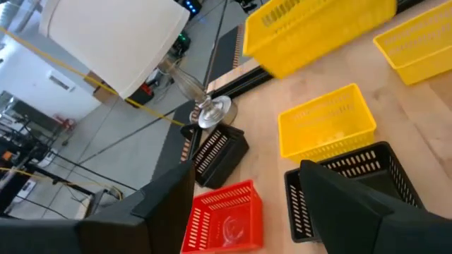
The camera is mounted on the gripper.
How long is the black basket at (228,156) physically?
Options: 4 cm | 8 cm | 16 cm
16 cm
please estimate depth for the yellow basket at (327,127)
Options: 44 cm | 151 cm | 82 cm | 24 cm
44 cm
